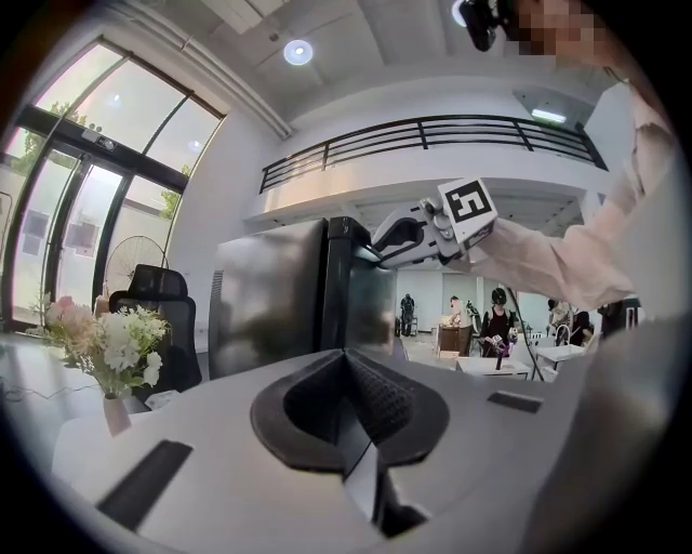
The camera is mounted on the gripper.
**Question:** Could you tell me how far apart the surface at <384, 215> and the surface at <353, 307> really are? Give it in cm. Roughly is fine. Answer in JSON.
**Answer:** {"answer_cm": 294}

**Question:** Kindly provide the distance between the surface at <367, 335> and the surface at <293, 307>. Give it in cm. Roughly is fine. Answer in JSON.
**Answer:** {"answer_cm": 12}

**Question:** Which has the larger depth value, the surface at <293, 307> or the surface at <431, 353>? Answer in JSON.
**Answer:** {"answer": "surface at <431, 353>"}

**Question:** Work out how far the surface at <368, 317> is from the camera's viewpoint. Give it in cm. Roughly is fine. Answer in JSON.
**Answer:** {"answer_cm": 25}

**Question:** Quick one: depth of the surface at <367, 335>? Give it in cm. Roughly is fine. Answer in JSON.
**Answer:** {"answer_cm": 25}

